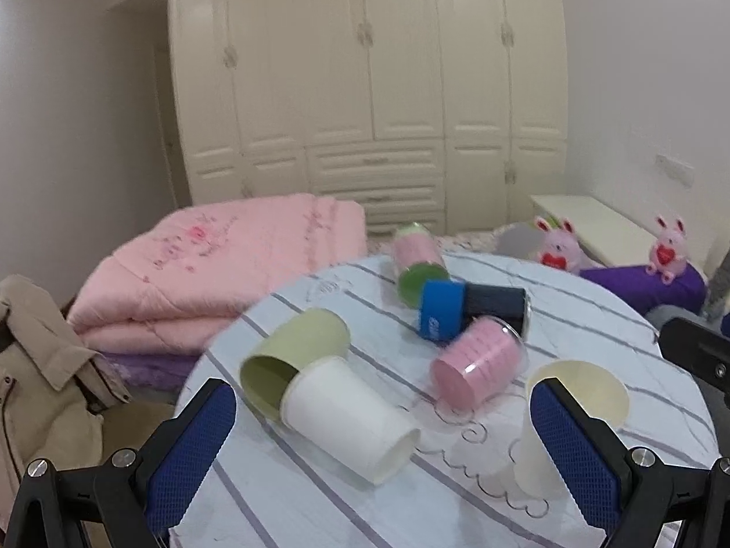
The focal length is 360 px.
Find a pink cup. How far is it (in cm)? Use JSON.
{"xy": [475, 366], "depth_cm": 27.5}
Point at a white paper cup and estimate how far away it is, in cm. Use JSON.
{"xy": [344, 422], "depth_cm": 22.6}
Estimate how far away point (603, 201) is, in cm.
157.9
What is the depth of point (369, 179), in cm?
201.4
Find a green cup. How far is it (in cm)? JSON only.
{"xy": [292, 352], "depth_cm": 27.2}
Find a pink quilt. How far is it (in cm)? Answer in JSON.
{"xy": [226, 274], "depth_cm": 91.0}
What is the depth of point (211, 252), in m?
1.037
